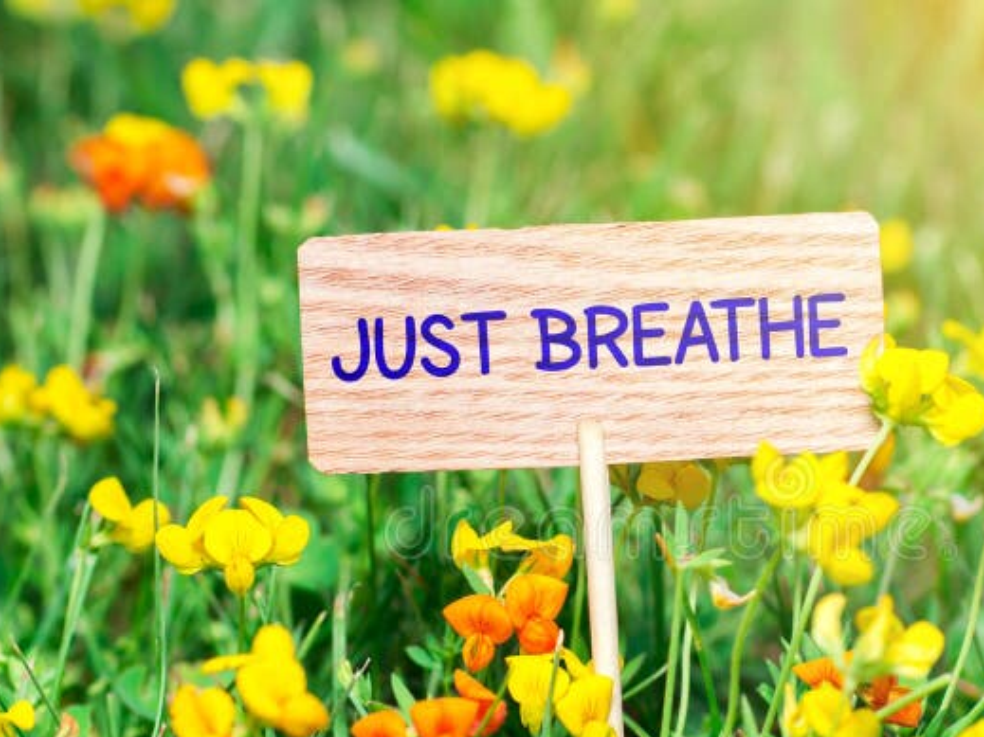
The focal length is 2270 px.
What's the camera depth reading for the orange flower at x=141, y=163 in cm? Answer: Roughly 49.5cm.
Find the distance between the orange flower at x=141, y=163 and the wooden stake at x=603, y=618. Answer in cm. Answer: The distance is about 20.9cm.
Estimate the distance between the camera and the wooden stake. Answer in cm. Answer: Estimated at 33.9cm.
